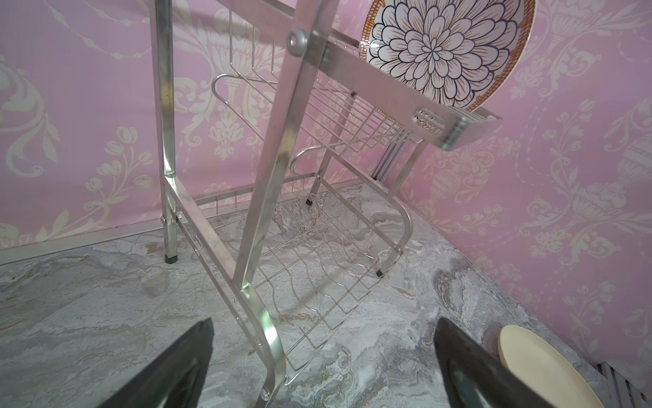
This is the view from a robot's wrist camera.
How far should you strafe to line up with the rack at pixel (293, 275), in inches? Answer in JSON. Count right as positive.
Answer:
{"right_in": -2.0}
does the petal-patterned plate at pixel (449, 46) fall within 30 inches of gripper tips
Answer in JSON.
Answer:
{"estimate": true}
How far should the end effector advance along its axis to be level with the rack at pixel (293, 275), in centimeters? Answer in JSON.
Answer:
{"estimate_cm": 24.5}
